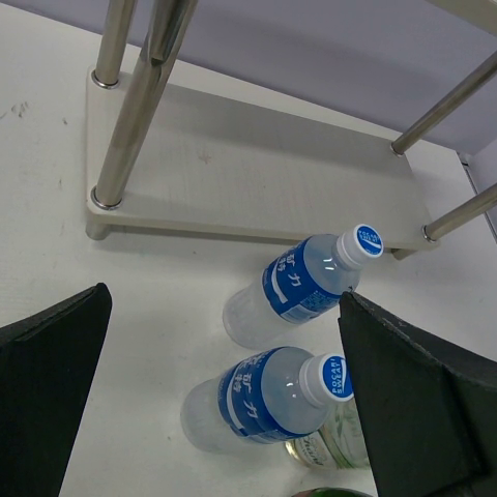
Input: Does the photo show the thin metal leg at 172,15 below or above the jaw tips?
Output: The thin metal leg at 172,15 appears above the jaw tips in the photo.
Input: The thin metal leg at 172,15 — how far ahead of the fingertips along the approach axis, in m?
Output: 0.166m from the fingertips.
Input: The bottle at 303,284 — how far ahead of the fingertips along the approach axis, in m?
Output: 0.116m from the fingertips.
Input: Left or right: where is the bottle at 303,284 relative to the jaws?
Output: Right.
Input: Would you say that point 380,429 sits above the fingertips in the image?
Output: No.
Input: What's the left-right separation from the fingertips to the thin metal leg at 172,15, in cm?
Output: Probably 3.4cm left.
